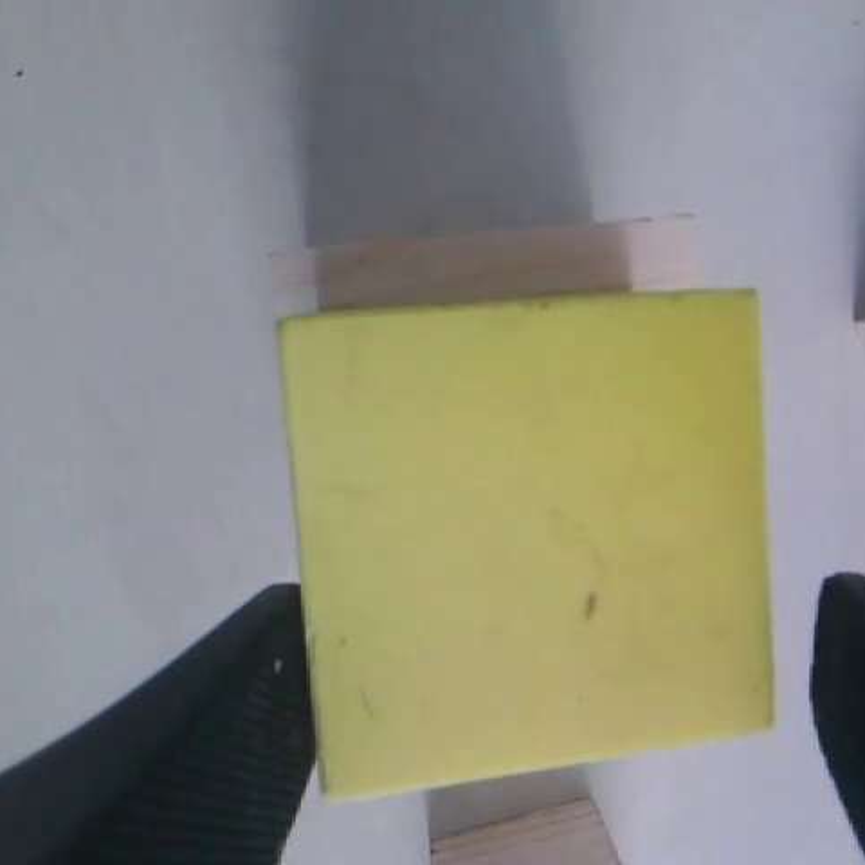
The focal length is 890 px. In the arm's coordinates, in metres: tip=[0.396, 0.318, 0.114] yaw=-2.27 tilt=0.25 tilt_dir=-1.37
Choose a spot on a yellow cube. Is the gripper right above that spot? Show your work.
Yellow cube: at (534, 550)
Spot straight below the gripper: (569, 646)
Gap right in the image ≈ -0.006 m
Gap up in the image ≈ 0.016 m
Image right, in the arm's axes = (cos(yaw), sin(yaw)) = (cos(-2.27), sin(-2.27)) = (-0.644, -0.765)
Image up, in the arm's axes = (-sin(yaw), cos(yaw)) = (0.765, -0.644)
Move = gap right × image right + gap up × image up = -0.006 × (-0.644, -0.765) + 0.016 × (0.765, -0.644) = (0.016, -0.006) m
Target = tip + move = (0.396, 0.318) + (0.016, -0.006) = (0.412, 0.312) m
Length of the move = √(0.016² + (-0.006)²) = 0.017 m
Lined up (within 0.02 m)? 0.017 < 0.02, so yes
